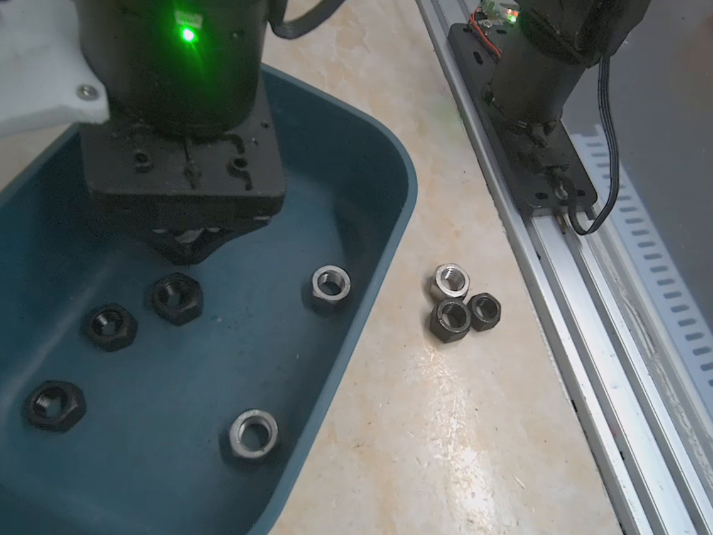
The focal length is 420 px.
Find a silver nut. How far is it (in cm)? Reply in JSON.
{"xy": [450, 280], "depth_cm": 28.5}
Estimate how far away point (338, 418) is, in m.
0.235
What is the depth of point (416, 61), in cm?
36.9
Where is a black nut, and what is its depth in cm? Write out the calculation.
Pixel: (56, 408)
Edge pixels: (55, 381), (55, 431)
Apparent span = 431 − 381 = 50 px
True span ≈ 2.3 cm
Distance = focal length × true span ÷ apparent span = 420 × 2.3 ÷ 50 = 19.3 cm
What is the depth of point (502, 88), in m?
0.332
